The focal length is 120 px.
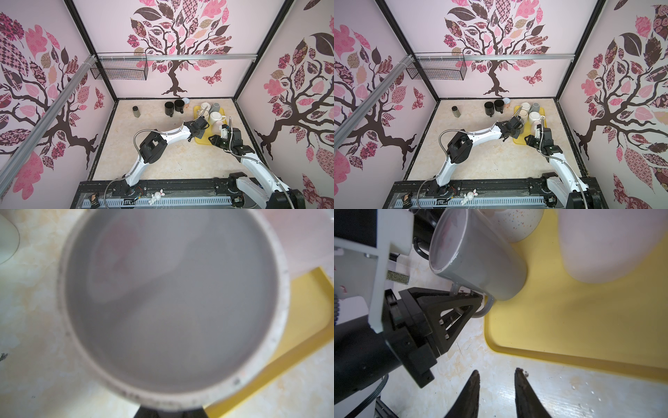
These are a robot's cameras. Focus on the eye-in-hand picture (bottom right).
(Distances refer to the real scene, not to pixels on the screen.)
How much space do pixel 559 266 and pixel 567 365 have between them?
12.1 cm

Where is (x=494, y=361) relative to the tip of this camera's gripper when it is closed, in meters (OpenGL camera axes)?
(-0.003, -0.041, -0.120)

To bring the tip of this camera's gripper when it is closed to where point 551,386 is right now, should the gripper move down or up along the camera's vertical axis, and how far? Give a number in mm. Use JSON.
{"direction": "down", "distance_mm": 47}

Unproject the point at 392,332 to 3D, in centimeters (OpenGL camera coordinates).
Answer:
(-7.5, -1.7, -8.5)

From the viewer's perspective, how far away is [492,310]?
0.740 feet

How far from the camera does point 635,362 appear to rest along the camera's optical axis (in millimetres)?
115

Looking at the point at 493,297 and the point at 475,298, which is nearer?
the point at 475,298

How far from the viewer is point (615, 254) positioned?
92 mm

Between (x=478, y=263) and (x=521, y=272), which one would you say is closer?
(x=478, y=263)

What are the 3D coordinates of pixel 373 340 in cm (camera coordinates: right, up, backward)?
(-10.1, -2.5, -9.6)

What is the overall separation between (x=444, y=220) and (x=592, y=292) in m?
0.192

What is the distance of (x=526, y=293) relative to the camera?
0.190m

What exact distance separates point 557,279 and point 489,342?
0.480ft

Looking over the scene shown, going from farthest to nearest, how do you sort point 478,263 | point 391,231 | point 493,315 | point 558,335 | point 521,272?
point 493,315, point 521,272, point 558,335, point 478,263, point 391,231

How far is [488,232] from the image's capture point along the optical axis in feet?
0.396

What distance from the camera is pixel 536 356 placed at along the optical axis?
16.5 centimetres

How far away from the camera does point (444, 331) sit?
13.6cm

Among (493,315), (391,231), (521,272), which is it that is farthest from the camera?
(493,315)

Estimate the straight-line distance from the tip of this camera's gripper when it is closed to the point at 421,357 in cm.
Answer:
6.4

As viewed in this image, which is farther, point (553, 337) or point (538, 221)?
point (538, 221)

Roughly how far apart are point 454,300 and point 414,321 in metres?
0.051

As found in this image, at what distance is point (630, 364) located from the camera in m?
0.116

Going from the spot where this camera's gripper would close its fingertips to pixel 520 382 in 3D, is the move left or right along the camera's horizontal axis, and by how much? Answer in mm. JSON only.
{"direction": "right", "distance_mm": 17}

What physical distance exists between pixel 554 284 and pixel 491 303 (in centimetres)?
9.8

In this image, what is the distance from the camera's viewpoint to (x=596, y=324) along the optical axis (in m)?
0.136

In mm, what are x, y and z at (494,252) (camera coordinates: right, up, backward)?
(-2, 58, -132)
